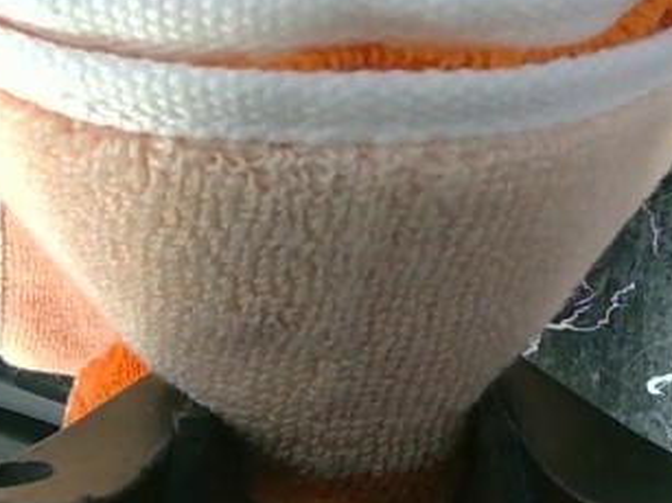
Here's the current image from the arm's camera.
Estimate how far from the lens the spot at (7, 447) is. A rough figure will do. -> 0.35 m
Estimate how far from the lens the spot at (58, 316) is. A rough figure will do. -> 0.19 m
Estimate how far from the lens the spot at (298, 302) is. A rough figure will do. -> 0.08 m
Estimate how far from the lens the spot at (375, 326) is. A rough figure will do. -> 0.08 m
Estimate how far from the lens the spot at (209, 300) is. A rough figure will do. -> 0.08 m
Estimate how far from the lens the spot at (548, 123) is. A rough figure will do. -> 0.07 m
